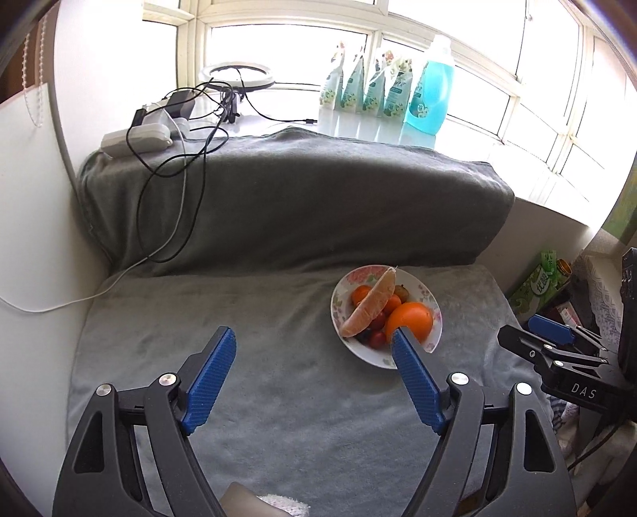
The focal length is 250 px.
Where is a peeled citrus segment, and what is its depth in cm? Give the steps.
Pixel: (372, 304)
Edge pixels: (346, 337), (395, 276)
Span in pixels = sqrt((395 - 346)**2 + (337 - 276)**2) = 78 px
Physical span ~ 10.4 cm
Distance from the camera = focal length * physical span / span in pixels = 250 * 10.4 / 78 = 33.3 cm
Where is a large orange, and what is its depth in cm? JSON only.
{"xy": [412, 315], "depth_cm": 30.2}
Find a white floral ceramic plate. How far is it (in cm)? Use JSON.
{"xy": [381, 358], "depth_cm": 30.3}
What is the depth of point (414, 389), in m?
0.081
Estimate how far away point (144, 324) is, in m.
0.306
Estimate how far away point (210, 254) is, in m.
0.386
